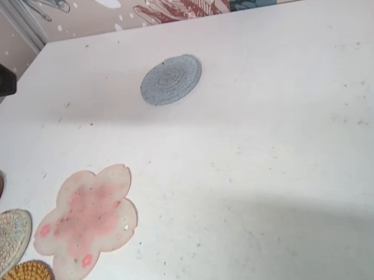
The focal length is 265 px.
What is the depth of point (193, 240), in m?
0.29
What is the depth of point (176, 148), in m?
0.36
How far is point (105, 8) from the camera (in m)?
0.62
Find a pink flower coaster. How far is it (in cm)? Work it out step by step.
Pixel: (88, 223)
Edges: (43, 255), (131, 181)
Size in pixels = √((131 − 43)² + (255 − 181)²) = 115 px
Real size ≈ 14.5 cm
Depth = focal length × real size / size in pixels = 265 × 14.5 / 115 = 33.4 cm
